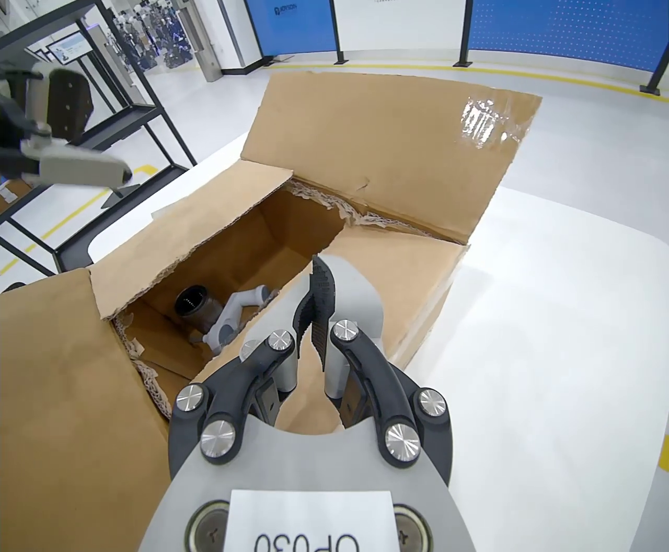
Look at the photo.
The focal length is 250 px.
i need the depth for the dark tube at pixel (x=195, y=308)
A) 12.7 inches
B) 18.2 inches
A
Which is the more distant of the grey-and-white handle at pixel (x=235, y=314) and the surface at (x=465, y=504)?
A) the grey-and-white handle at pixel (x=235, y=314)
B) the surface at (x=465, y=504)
A
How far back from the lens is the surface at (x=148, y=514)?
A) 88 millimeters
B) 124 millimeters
B
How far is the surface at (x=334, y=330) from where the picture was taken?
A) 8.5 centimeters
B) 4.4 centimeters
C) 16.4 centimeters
A
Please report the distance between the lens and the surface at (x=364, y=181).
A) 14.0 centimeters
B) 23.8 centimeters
B
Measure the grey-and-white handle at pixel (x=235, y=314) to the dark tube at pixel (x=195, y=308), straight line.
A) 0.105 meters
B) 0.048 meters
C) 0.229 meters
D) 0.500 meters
B
